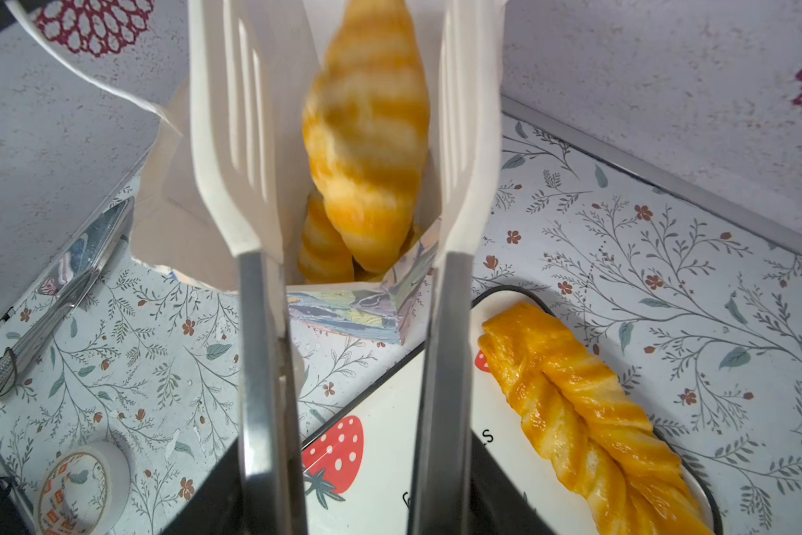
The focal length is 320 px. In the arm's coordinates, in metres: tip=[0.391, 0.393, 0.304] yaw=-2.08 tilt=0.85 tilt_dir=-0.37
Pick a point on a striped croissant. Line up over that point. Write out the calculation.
Striped croissant: pixel (369, 127)
Where the gripper would land: (398, 397)
Offset right in the picture ≈ 0.000 m
Offset up in the picture ≈ 0.128 m
Picture right, in the arm's axes = (cos(yaw), sin(yaw)) = (cos(-2.08), sin(-2.08)) = (-0.487, -0.873)
Picture up, in the arm's axes = (-sin(yaw), cos(yaw)) = (0.873, -0.487)
Move = offset right * picture right + offset up * picture up = 0.000 * (-0.487, -0.873) + 0.128 * (0.873, -0.487) = (0.112, -0.062) m
Target = tip + move = (0.391, 0.393) + (0.112, -0.062) = (0.503, 0.331) m
Length of the move = sqrt(0.112^2 + (-0.062)^2) = 0.128 m
Lined up before moving (within 0.02 m)? 0.128 >= 0.02, so no
